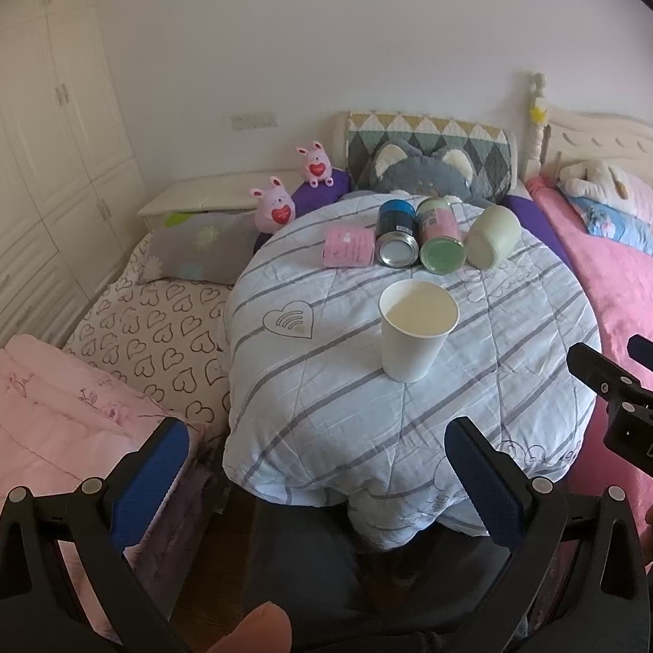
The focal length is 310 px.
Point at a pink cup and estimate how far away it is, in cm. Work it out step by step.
Pixel: (347, 245)
Edges: (324, 246), (374, 246)
Apparent size = 374 - 324 = 50 px
Physical size ≈ 6.7 cm
Depth = focal length · physical size / apparent size = 310 · 6.7 / 50 = 41.5 cm
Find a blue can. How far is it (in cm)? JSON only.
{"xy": [398, 227], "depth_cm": 39.9}
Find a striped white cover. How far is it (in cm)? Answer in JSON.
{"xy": [322, 429], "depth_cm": 28.9}
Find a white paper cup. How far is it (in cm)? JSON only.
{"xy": [417, 311], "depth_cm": 27.5}
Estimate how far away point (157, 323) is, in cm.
103.6
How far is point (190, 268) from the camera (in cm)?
114.7
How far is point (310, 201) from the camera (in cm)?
93.0
